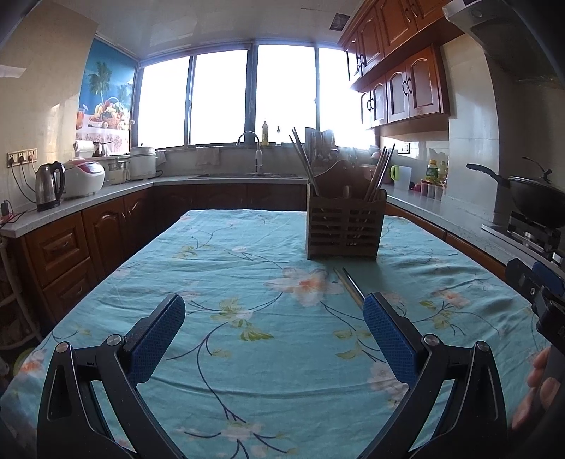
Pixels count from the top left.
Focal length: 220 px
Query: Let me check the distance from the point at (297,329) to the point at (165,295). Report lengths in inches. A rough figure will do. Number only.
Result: 7
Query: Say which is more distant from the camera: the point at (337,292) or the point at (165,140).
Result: point at (165,140)
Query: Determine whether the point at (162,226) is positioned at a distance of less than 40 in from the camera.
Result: nope
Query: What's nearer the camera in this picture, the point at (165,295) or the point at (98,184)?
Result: point at (165,295)
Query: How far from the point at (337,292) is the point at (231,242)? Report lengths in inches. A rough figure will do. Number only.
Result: 10
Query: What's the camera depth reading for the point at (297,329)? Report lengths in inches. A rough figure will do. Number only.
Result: 9
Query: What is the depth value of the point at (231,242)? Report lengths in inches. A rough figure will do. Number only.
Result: 18
